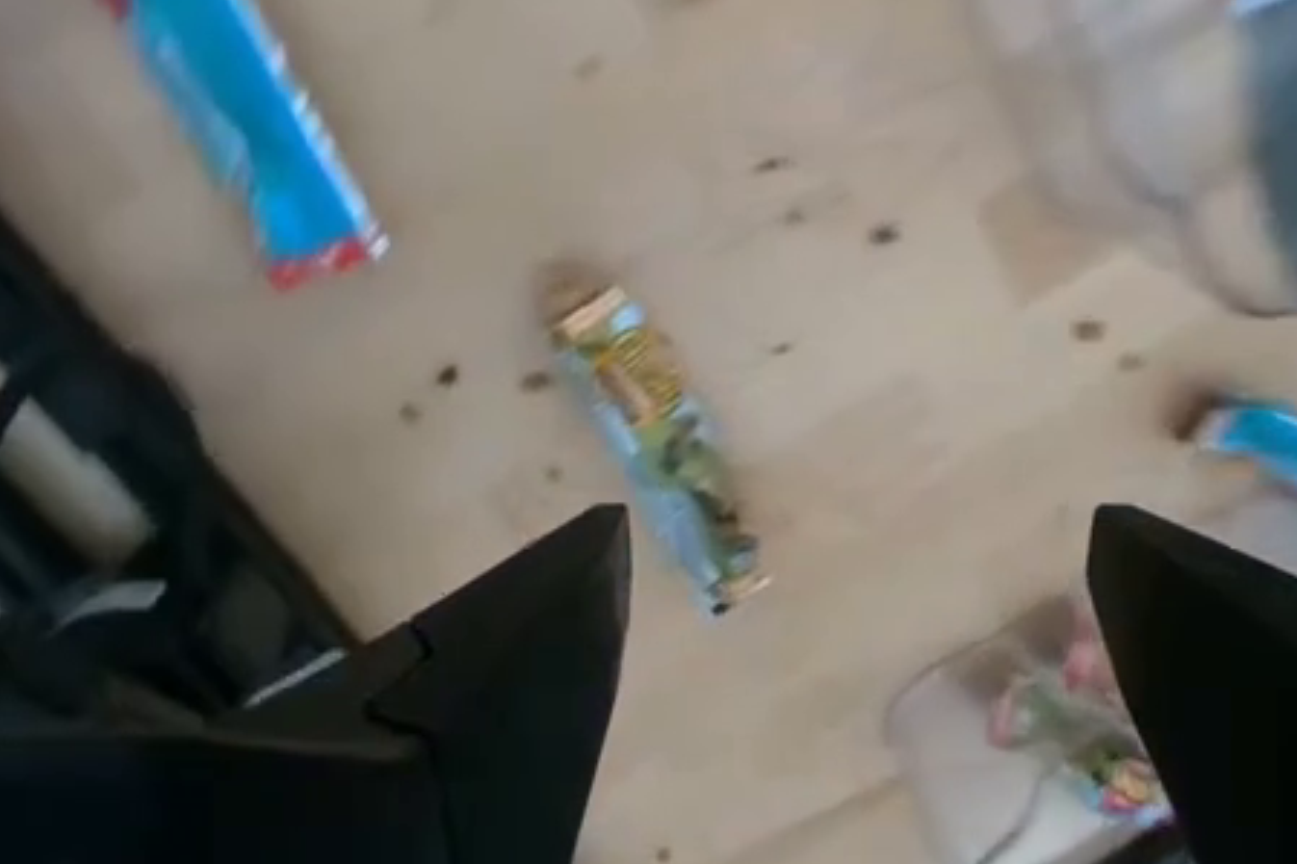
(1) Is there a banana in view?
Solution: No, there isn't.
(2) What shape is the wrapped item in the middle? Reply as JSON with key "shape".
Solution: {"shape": "long rectangle"}
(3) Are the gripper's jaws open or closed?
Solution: Open
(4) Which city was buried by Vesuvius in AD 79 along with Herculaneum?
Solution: Pompeii
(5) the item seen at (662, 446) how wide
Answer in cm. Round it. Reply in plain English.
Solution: A gripper closing on the item seen at (662, 446) needs an opening of about 4 cm.
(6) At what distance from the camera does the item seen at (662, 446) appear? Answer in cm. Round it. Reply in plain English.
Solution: From the lens, the item seen at (662, 446) is about 34 cm away.
